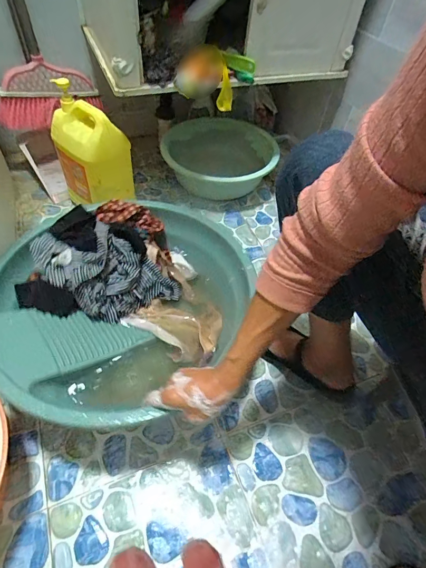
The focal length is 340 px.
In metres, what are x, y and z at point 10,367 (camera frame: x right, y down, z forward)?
(-0.313, 0.129, 0.530)

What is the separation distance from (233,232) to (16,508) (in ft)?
2.551

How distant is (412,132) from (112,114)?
3.899 ft

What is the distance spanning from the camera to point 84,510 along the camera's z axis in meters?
0.540

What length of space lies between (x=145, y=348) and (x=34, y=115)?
906mm

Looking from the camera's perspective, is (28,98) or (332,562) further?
(28,98)

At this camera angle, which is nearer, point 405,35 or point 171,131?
point 405,35

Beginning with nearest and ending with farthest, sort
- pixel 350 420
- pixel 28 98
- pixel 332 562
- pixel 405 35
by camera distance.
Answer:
pixel 332 562 → pixel 350 420 → pixel 405 35 → pixel 28 98

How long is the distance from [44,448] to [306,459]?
461 mm

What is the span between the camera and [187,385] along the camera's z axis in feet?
1.547

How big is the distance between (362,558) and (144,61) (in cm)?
100.7

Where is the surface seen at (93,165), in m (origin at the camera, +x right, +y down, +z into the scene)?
(-0.293, -0.289, 0.838)

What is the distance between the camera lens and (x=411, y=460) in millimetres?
619

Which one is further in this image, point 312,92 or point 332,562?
point 312,92

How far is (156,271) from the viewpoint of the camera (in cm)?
75.3

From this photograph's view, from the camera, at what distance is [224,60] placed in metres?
0.805

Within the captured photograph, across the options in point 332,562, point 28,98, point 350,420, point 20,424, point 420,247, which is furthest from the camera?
point 28,98

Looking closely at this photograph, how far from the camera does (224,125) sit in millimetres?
1202

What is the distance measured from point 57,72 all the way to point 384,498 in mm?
1355

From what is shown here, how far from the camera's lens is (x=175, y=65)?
2.616 feet

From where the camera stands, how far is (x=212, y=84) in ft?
2.795

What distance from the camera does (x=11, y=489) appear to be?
0.555 metres

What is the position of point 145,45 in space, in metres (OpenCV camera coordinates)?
(-0.146, -0.515, 0.740)
